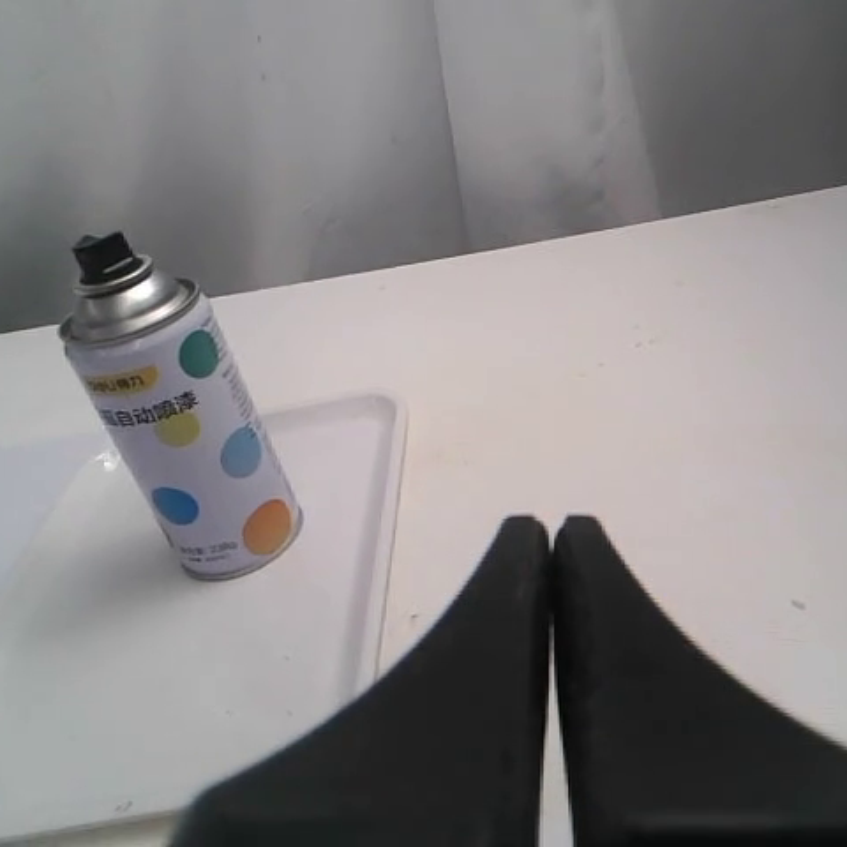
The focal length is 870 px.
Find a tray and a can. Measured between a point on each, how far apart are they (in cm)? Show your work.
Tray: at (134, 680), depth ≈ 37.4 cm
Can: at (149, 357), depth ≈ 35.6 cm
Offset in the image plane ≈ 13.8 cm
Depth offset = 37.4 − 35.6 = 1.8 cm
Total distance = √(offset in the image plane² + depth offset²) = √(13.8² + 1.8²) = 13.9 cm
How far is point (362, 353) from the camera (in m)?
0.591
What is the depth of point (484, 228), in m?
0.833
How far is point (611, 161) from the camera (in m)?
0.782
